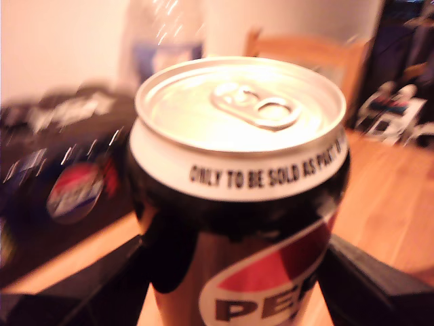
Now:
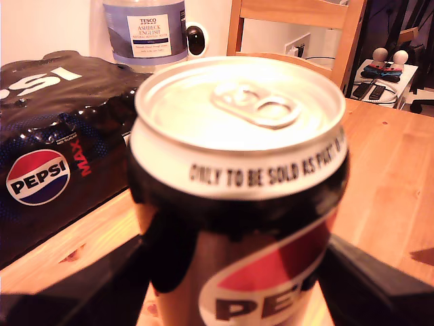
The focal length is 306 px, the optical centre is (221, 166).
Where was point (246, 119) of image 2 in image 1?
moved
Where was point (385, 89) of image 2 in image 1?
[390, 123]
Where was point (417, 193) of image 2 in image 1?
[404, 222]
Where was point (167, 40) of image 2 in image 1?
hidden
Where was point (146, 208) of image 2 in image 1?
on the gripper
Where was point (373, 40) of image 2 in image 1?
[381, 75]
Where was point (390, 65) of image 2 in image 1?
[397, 99]
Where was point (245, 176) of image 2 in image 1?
moved
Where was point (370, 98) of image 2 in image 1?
[375, 131]
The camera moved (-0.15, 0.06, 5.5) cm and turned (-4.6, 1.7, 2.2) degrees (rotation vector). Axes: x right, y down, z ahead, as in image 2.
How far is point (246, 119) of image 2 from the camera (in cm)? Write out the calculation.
Match in image 1: it moved, so can't triangulate
Depth by eye ~ 6.9 cm
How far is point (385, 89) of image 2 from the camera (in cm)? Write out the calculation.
Match in image 1: (390, 123)
Lens distortion: small
Corrected for the turn = (390, 123) rotated by (4.6, -1.7, -2.2) degrees = (379, 92)
Shift in x = 379 - 385 = -6 px, too small to triangulate
Depth by eye ~ 153.9 cm
